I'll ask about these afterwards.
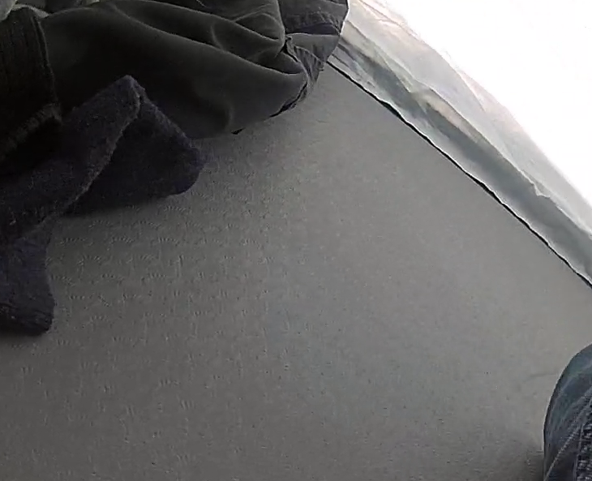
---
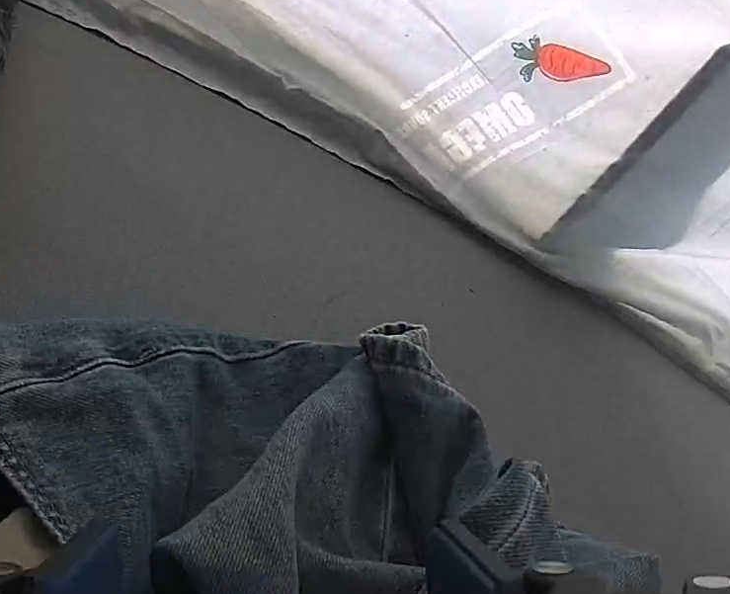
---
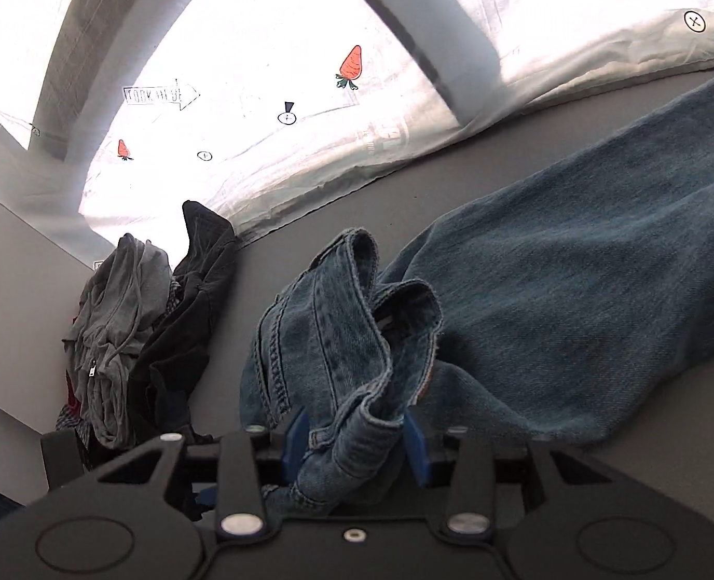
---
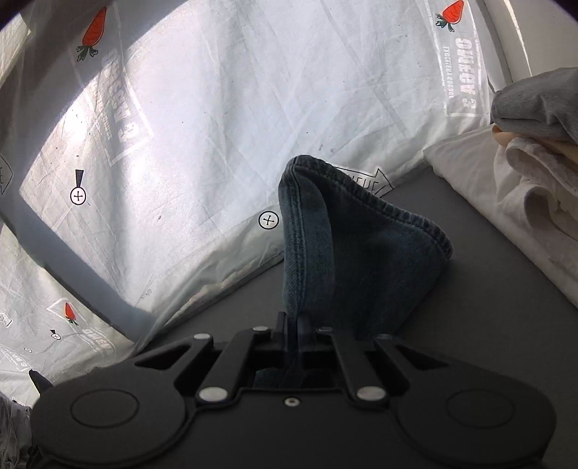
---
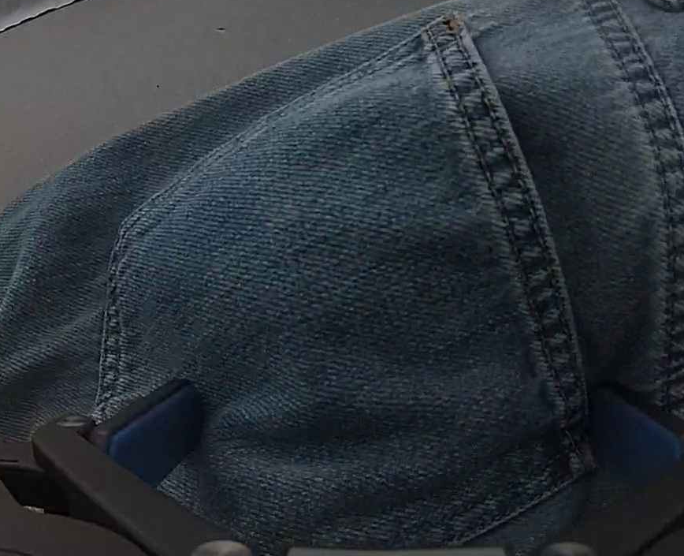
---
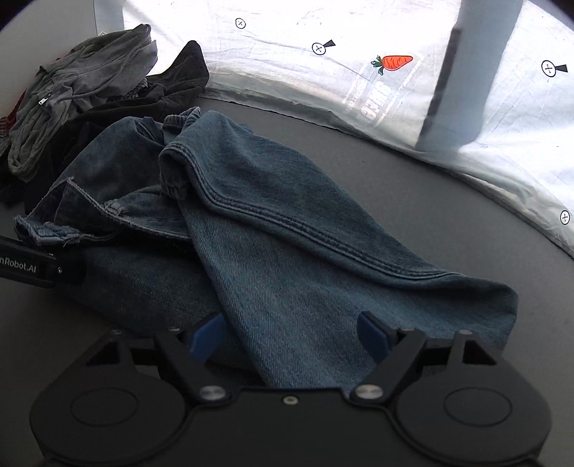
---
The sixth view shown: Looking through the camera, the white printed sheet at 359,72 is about 0.38 metres away.
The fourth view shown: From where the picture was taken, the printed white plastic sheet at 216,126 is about 0.30 metres away.
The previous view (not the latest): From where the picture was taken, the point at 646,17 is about 0.12 metres away.
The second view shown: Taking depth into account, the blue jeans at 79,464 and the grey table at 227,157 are 0.28 metres apart.
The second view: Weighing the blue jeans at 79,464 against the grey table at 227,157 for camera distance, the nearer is the blue jeans.
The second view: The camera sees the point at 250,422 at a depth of 0.30 metres.
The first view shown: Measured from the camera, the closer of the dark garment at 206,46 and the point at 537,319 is the dark garment at 206,46.
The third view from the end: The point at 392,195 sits 0.35 metres from the camera.
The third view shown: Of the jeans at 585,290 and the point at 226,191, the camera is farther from the point at 226,191.
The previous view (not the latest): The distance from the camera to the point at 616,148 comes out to 0.12 metres.
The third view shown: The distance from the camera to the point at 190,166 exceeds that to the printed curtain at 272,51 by 0.23 metres.
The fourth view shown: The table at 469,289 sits 0.21 metres from the camera.
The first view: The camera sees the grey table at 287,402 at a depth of 0.26 metres.
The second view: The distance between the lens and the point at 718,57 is 0.49 metres.
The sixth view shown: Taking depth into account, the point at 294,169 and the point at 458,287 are 0.16 metres apart.
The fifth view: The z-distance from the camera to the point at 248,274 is 0.14 metres.
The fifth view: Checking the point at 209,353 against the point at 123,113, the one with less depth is the point at 209,353.
